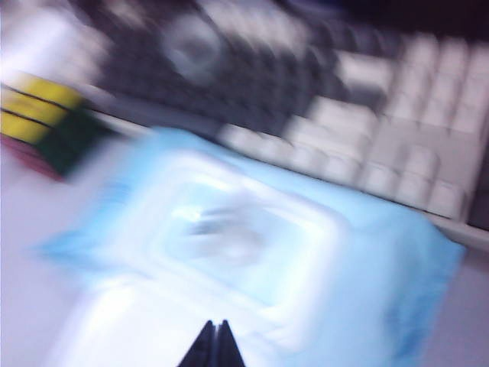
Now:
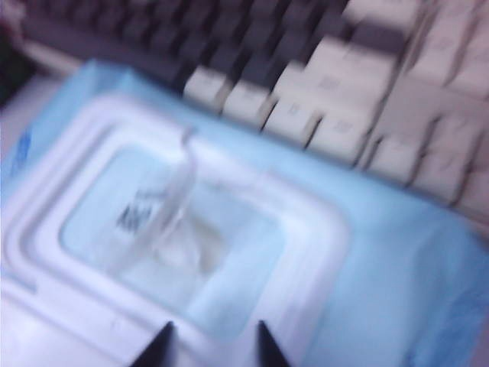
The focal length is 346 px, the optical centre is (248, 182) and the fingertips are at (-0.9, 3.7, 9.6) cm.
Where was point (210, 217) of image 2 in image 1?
[252, 227]
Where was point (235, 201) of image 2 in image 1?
[270, 214]
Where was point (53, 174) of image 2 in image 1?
[143, 206]
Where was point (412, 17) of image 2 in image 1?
[387, 80]
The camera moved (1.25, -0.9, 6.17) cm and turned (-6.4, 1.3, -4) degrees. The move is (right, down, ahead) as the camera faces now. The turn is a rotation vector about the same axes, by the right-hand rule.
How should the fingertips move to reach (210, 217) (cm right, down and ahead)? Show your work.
In image 1: (252, 227)
Lens distortion: small
With the camera's turn undone = (252, 227) rotated by (6.4, -1.3, 4) degrees = (242, 188)
Disparity in x = 242 − 210 = 32 px
Pixels from centre = 242 − 248 = -6 px
Depth = (focal length × move right − pixels from centre × move ahead) ÷ disparity = (346 × 1.25 − (-6) × 6.17) ÷ 32 = (432.5 − (-37.02)) ÷ 32 = 469.52 ÷ 32 = 14.7 cm
Right of the camera = (x − centre x) × depth ÷ focal length = (210 − 248) × 14.7 ÷ 346 = -1.6 cm
Down from the camera = (y − centre y) × depth ÷ focal length = (217 − 182) × 14.7 ÷ 346 = 1.5 cm
From the fingertips = (right, down, depth) − fingertips = (-1.6, 1.5, 14.7) − (-0.9, 3.7, 9.6) = (-0.7, -2.2, 5.1) cm
Is that point where the fingertips would close? no
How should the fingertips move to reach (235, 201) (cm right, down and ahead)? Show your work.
In image 1: (270, 214)
Lens distortion: small
With the camera's turn undone = (270, 214) rotated by (6.4, -1.3, 4) degrees = (261, 176)
Disparity in x = 261 − 235 = 26 px
Pixels from centre = 261 − 248 = 13 px
Depth = (focal length × move right − pixels from centre × move ahead) ÷ disparity = (346 × 1.25 − 13 × 6.17) ÷ 26 = (432.5 − 80.21) ÷ 26 = 352.29 ÷ 26 = 13.5 cm
Right of the camera = (x − centre x) × depth ÷ focal length = (235 − 248) × 13.5 ÷ 346 = -0.5 cm
Down from the camera = (y − centre y) × depth ÷ focal length = (201 − 182) × 13.5 ÷ 346 = 0.7 cm
From the fingertips = (right, down, depth) − fingertips = (-0.5, 0.7, 13.5) − (-0.9, 3.7, 9.6) = (0.4, -3.0, 3.9) cm
Is that point where the fingertips would close? no
